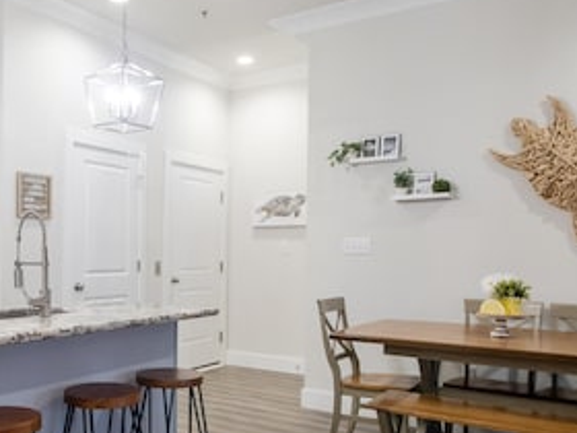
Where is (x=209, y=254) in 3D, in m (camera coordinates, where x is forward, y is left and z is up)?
(6.46, 0.83, -0.39)

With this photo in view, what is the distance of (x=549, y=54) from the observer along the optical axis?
180 inches

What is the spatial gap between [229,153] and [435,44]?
262 cm

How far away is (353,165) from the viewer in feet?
16.5

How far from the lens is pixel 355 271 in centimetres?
496

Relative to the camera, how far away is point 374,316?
4878 millimetres

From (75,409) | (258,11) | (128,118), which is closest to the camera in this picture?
(75,409)

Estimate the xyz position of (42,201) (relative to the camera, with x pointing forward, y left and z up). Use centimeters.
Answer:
(445, 181, 12)

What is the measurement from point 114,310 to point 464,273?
2579 millimetres

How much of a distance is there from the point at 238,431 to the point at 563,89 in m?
3.03

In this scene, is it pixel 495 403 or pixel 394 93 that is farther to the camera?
pixel 394 93

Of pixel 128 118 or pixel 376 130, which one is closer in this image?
pixel 128 118

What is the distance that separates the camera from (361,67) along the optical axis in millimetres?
5094

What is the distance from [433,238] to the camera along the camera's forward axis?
15.6 feet

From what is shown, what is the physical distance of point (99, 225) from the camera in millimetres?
5048

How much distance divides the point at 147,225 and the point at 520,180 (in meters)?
2.93

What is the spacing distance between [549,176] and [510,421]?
1865mm

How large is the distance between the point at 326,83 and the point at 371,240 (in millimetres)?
1277

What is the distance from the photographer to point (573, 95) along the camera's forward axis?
4.48m

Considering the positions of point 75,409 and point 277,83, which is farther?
point 277,83

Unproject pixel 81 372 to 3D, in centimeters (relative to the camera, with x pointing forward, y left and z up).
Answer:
(274, 94, -71)

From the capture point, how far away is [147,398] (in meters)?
3.18

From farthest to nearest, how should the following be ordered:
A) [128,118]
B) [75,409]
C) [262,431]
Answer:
1. [262,431]
2. [128,118]
3. [75,409]
